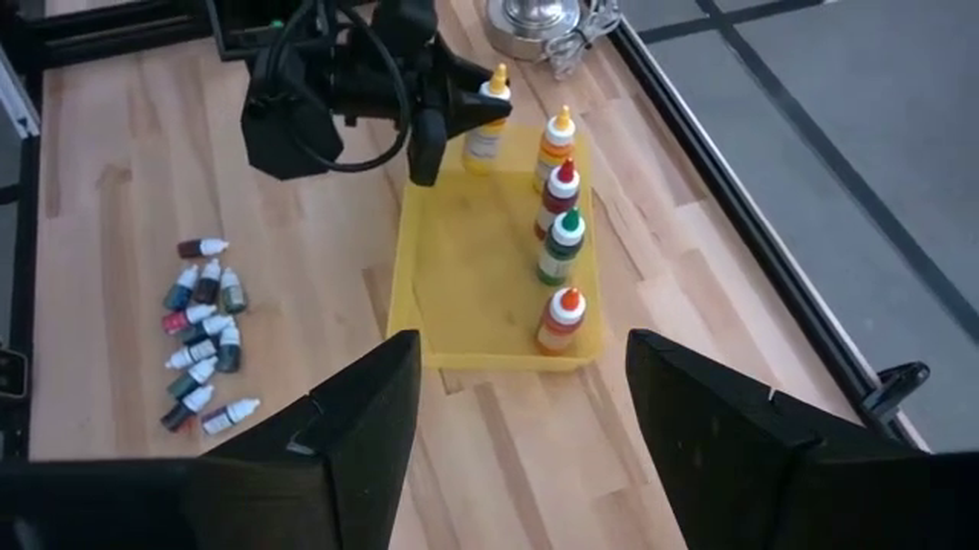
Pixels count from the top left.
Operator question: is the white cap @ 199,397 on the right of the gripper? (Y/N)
N
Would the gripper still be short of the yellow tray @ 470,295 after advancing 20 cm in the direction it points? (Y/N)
Y
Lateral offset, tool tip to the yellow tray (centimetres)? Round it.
3 cm to the left
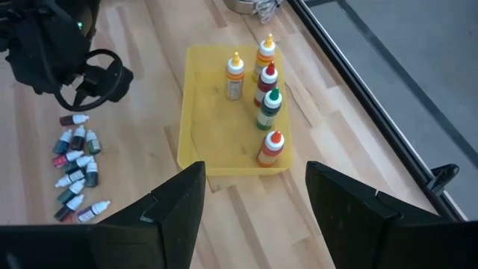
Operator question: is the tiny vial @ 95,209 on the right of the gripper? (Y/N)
N
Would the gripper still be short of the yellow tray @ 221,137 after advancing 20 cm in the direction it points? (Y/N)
Y
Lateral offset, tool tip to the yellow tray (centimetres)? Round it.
4 cm to the left
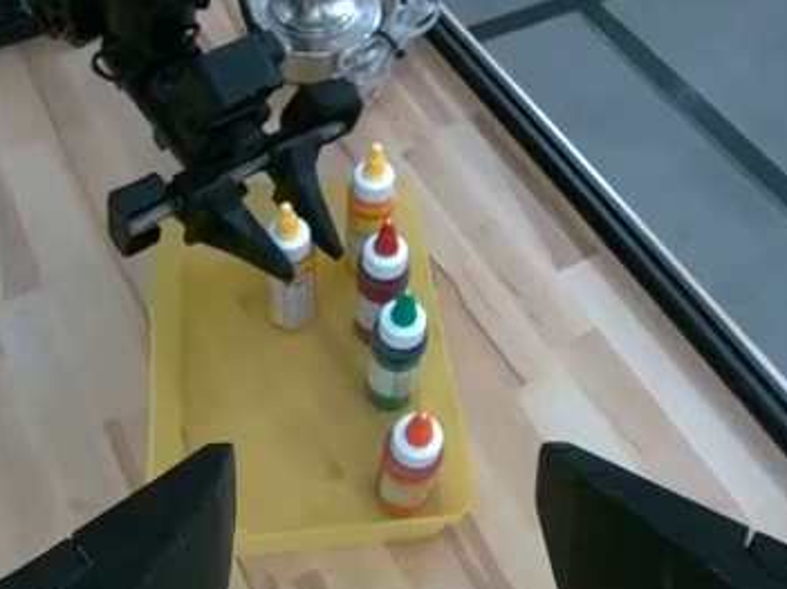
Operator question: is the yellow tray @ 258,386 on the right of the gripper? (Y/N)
N
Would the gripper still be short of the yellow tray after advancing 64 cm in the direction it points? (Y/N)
N
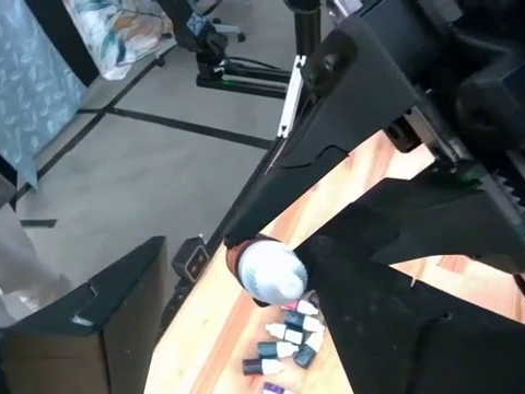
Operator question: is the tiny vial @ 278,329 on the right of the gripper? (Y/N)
Y
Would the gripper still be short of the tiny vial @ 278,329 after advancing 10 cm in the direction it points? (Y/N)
Y
